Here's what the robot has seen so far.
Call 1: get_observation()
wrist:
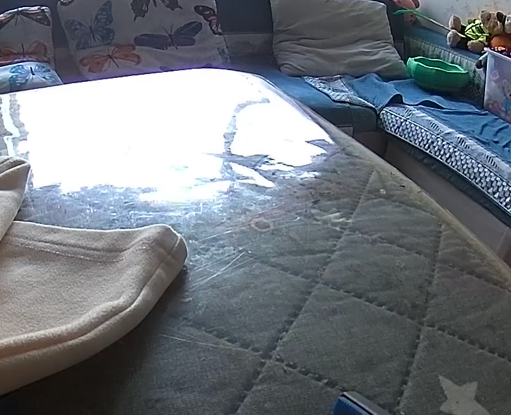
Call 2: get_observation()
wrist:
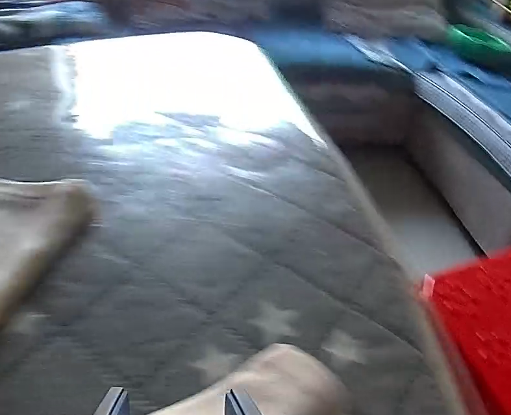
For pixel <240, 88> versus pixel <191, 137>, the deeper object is pixel <240, 88>.
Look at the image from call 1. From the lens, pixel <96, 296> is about 0.187 m away.
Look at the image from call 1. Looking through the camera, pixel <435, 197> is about 1.429 m away.
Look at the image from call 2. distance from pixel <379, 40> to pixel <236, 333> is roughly 1.815 m
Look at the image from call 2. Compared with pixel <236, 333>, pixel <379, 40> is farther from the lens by 1.580 m.
